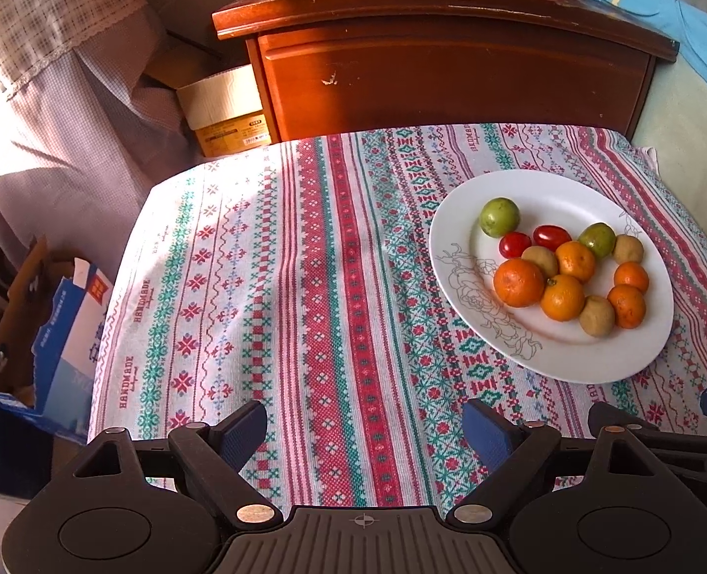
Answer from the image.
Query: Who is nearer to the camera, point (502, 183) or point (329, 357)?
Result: That's point (329, 357).
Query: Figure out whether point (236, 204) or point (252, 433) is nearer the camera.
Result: Point (252, 433) is closest.
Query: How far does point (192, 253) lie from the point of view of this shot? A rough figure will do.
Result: I'd estimate 30cm.
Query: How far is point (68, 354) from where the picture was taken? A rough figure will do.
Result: About 38cm from the camera.
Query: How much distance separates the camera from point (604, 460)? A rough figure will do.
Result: Looks like 6cm.
